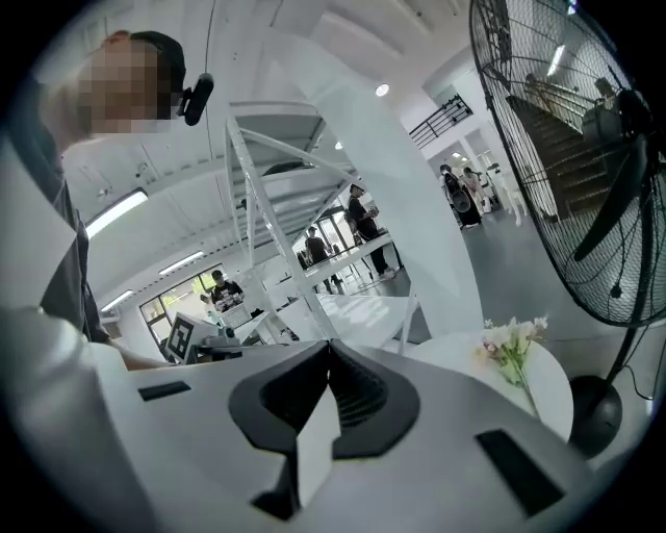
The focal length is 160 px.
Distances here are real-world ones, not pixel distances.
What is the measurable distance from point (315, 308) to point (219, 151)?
7.757ft

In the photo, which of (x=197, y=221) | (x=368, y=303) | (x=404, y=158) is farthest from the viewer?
(x=197, y=221)

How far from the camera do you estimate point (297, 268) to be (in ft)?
1.606

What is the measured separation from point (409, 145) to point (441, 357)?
31.77 inches

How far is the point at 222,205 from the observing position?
2.650 metres

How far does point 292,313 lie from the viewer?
188.0 centimetres

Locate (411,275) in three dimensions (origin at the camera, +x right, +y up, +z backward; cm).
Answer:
(35.9, -5.0, -67.6)

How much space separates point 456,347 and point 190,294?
5861 millimetres

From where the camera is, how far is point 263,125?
0.644m

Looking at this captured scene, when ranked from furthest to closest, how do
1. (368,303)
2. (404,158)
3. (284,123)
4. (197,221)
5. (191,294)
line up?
(191,294) > (197,221) > (368,303) > (284,123) > (404,158)

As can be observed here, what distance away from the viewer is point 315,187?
2.765 ft

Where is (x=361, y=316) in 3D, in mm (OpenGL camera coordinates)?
(188, -350, -1007)

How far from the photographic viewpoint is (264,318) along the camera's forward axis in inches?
79.03

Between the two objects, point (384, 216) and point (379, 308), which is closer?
point (384, 216)

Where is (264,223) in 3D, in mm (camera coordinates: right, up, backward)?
(-440, 264, -944)

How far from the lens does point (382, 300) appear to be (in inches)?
42.77

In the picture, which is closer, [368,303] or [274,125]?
[274,125]

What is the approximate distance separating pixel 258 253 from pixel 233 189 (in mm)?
698

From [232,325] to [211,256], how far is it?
352.1cm

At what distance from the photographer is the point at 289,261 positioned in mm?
484

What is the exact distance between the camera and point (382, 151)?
53.5 cm

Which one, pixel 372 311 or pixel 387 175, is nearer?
pixel 387 175
